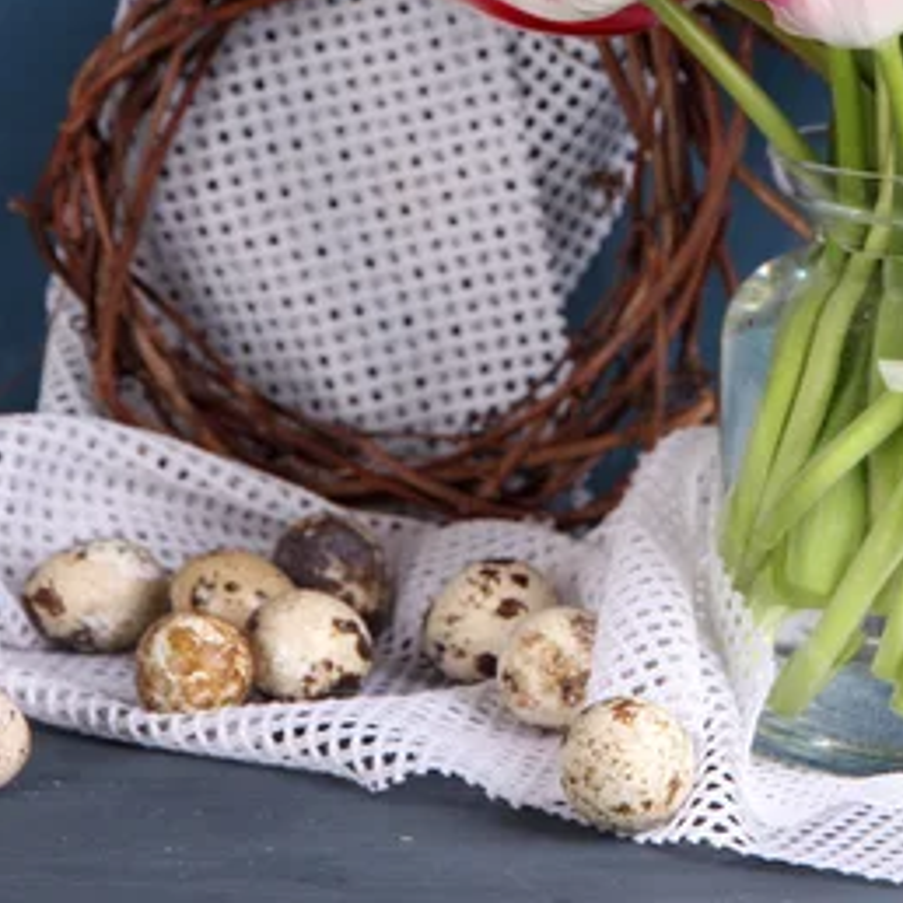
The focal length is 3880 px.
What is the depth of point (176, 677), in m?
0.831
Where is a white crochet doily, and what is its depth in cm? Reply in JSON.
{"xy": [404, 722], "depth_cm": 82.1}
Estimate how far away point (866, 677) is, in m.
0.808
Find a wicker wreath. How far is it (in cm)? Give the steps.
Pixel: (334, 456)
Opposite edges: (61, 141), (712, 379)
Apparent span = √((712 − 61)² + (379 − 141)²) = 693 px
Real span ≈ 17.2 cm
Depth = focal length × real span ÷ apparent span = 3880 × 17.2 ÷ 693 = 96.3 cm
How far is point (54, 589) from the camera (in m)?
0.886
